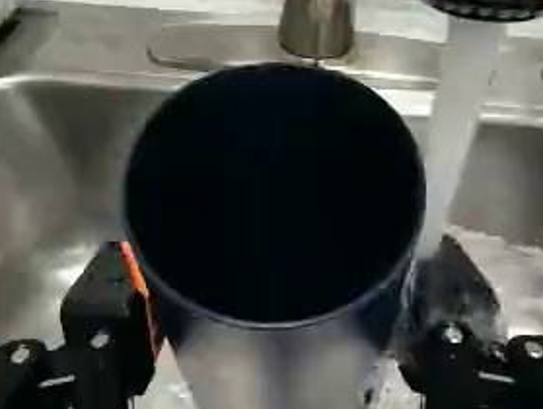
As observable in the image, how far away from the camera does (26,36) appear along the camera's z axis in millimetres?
378

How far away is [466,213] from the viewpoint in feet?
1.198

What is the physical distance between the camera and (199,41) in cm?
36.0

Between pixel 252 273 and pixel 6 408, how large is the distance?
4.15 inches

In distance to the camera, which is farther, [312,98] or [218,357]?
[312,98]

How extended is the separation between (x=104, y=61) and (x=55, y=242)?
18.0cm

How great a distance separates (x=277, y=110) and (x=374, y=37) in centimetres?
23.6

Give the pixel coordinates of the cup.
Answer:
[275, 359]

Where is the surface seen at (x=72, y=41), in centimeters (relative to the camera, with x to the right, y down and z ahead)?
(-16.6, -13.6, 37.4)

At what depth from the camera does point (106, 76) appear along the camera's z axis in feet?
1.131

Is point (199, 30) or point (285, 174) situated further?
point (199, 30)

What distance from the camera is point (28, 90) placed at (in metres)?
0.347

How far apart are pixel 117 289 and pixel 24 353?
0.089 ft

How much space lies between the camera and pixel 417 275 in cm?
13.7

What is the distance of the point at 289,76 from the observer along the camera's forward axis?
14.1cm

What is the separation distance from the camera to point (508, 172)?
332mm

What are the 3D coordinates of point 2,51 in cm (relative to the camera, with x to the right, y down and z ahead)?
(-21.8, -12.4, 36.3)

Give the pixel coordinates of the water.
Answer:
(466,108)
